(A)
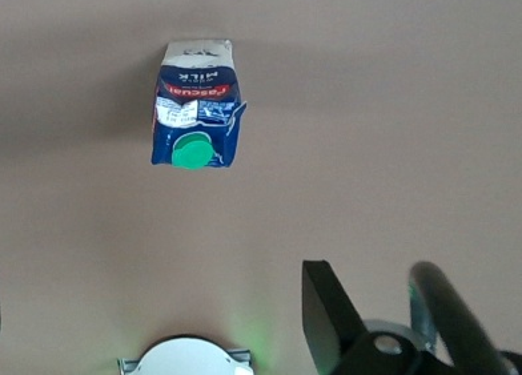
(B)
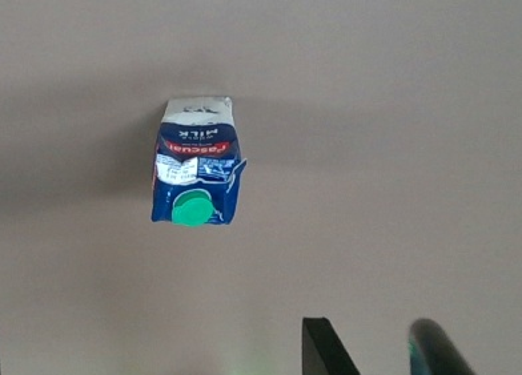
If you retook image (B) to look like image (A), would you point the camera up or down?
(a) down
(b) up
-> a
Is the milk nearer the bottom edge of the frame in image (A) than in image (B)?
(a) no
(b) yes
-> a
